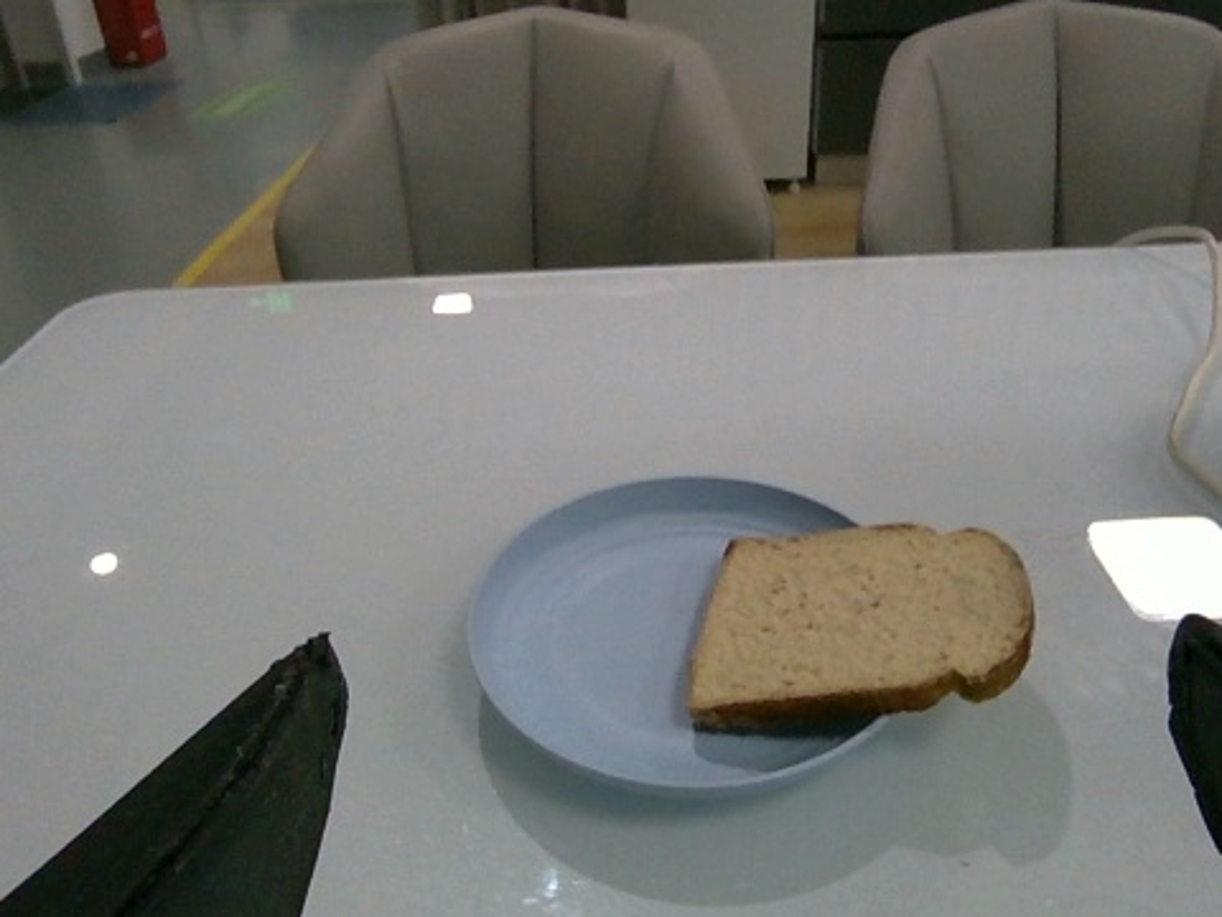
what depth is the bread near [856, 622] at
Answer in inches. The camera is 16.5 in from the bread near [856, 622].
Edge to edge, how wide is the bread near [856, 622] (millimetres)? Best guess: 136 mm.
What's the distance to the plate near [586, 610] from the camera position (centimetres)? About 48.0 cm.
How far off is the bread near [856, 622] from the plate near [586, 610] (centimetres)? My estimate is 13.0 cm.
